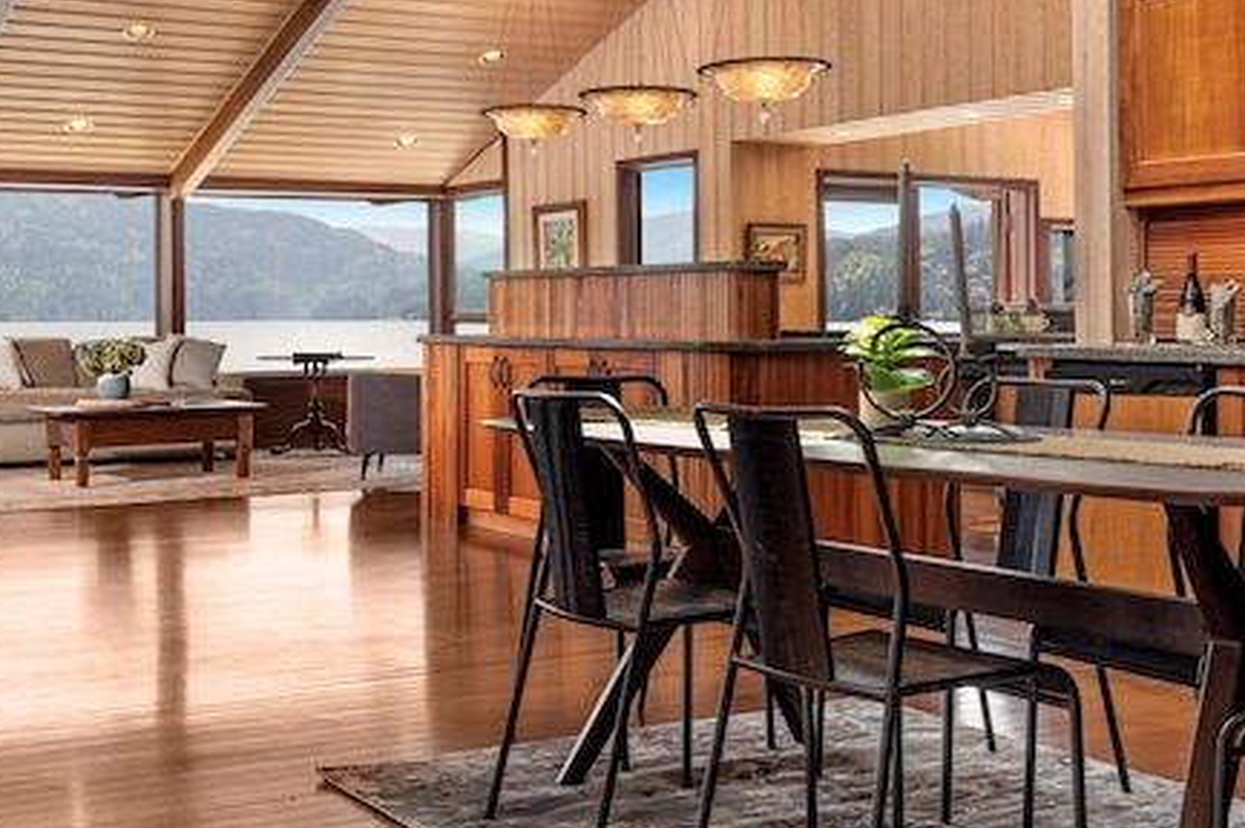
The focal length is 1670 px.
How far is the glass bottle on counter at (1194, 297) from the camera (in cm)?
544.3
